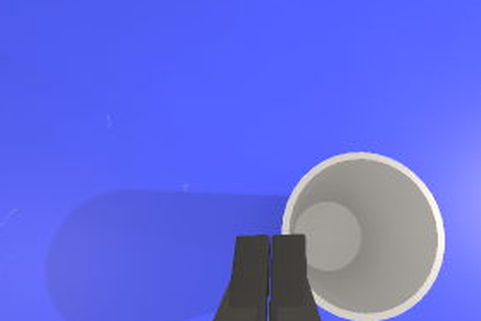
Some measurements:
Measured along the approach axis, the fingertips are short of the cup at (366, 235) by 7 centimeters.
The TCP must translate sideways to align with the cup at (366, 235), by 5 centimeters to the right.
